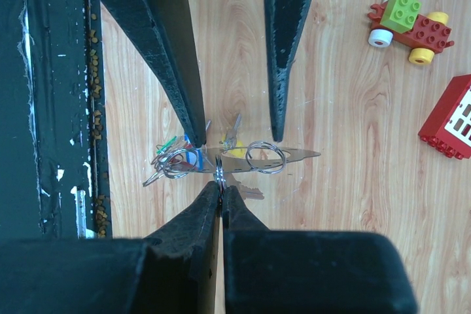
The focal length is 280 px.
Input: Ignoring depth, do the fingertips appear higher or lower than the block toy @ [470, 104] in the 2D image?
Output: lower
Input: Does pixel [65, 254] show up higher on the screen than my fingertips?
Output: no
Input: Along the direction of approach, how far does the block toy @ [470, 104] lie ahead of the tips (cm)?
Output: 20.9
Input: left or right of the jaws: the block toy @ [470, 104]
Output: right
